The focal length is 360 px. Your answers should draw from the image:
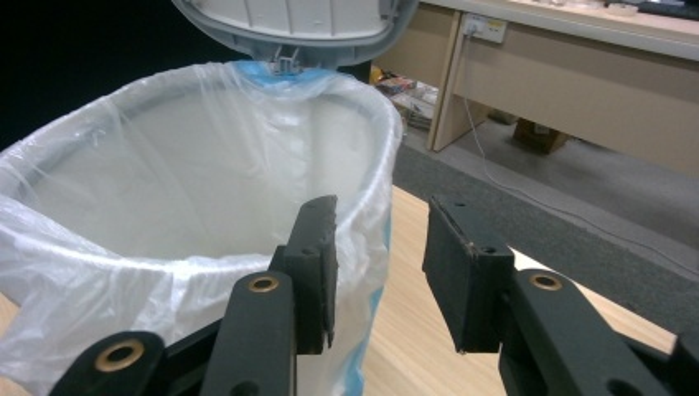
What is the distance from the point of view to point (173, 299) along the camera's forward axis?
0.407 ft

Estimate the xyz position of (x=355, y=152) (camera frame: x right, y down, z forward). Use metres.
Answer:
(0.005, -0.036, 0.289)

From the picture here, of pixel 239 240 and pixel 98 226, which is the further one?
pixel 239 240

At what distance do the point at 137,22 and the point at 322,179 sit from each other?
0.430 metres

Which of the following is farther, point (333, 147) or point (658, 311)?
point (658, 311)

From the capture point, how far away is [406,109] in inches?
81.50

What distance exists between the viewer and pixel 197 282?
12.5 cm

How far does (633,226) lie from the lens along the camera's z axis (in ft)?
4.871

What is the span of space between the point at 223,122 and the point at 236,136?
1.6 cm

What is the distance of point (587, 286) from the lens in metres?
1.247

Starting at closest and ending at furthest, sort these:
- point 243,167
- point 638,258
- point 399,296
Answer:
point 243,167
point 399,296
point 638,258

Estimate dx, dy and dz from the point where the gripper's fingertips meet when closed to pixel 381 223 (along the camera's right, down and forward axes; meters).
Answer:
(0.006, 0.005, 0.053)

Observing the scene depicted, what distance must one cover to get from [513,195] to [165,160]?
1595mm

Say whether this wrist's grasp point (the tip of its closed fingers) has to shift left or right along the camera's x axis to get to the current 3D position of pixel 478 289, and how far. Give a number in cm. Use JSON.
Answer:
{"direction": "right", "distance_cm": 1.9}

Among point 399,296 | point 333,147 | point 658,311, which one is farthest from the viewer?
point 658,311

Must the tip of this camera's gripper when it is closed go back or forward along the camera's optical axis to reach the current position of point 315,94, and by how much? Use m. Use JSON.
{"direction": "forward", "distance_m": 0.154}

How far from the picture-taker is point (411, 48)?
1.697 m

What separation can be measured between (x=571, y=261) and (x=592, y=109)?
56.6 cm

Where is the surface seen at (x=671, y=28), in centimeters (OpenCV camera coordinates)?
(100.6, -52.6, 111.3)

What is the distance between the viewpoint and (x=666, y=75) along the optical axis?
44.41 inches

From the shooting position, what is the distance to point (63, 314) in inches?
4.94

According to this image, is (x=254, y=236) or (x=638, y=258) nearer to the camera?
(x=254, y=236)

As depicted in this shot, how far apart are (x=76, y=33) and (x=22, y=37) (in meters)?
0.057

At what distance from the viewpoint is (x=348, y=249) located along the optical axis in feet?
0.449

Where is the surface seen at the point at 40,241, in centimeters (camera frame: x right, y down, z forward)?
(-11.4, 1.6, 13.1)

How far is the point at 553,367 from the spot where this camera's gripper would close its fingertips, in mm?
66

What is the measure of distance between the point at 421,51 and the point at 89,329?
176.2cm
